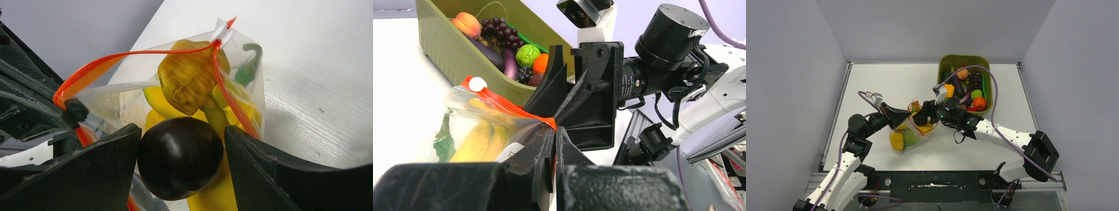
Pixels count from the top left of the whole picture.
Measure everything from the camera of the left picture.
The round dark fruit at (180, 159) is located 33 mm from the end effector's fingertips.
